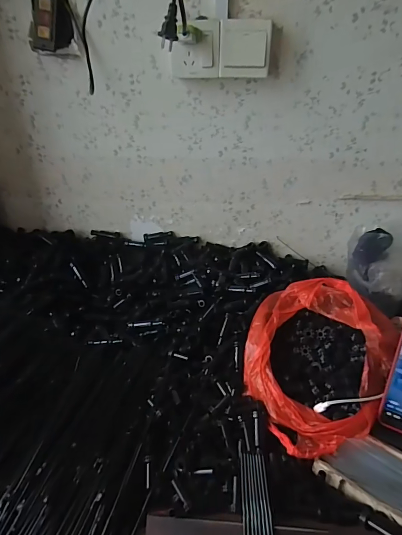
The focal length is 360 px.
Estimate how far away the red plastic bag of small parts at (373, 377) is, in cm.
56.6
